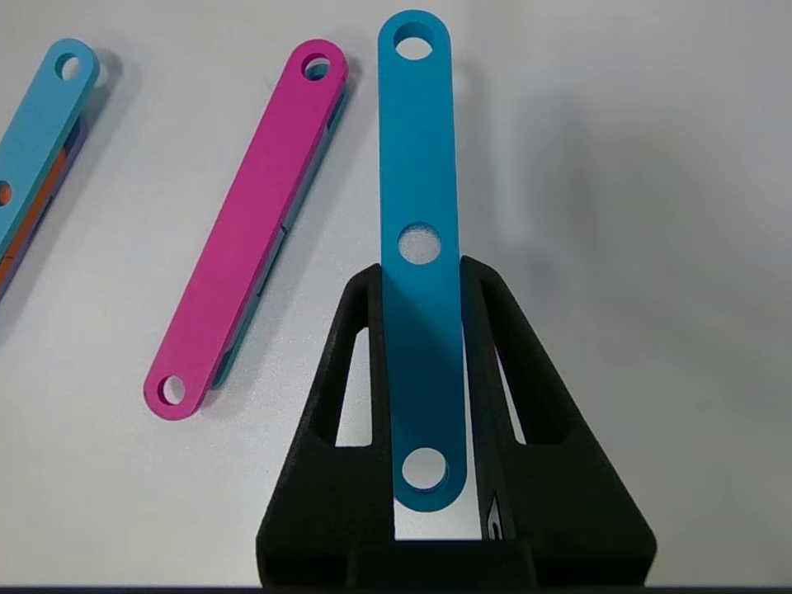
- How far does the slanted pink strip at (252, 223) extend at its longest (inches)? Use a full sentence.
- The estimated length of the slanted pink strip at (252, 223) is 5.1 inches.
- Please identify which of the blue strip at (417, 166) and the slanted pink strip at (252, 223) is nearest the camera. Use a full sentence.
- Of the two, the blue strip at (417, 166) and the slanted pink strip at (252, 223), the one nearest the camera is the blue strip.
